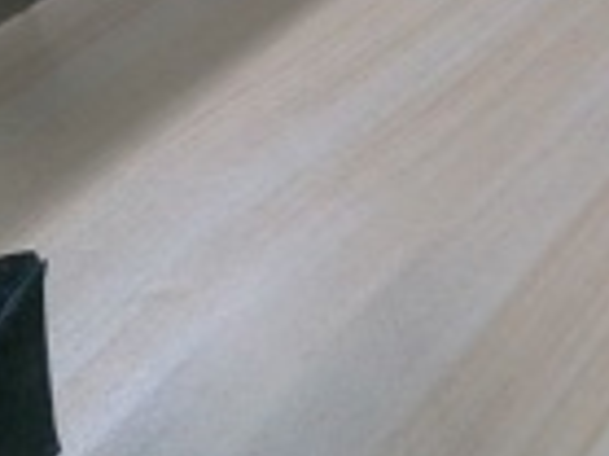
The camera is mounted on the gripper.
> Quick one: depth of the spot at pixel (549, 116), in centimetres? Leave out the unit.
17.7
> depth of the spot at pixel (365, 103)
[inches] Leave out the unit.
6.7
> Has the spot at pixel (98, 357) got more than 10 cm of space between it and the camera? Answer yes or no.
Yes.
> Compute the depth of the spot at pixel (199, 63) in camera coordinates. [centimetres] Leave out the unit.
16.9
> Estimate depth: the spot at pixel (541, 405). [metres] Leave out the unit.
0.145
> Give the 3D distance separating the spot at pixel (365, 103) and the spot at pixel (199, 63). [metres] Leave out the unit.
0.030
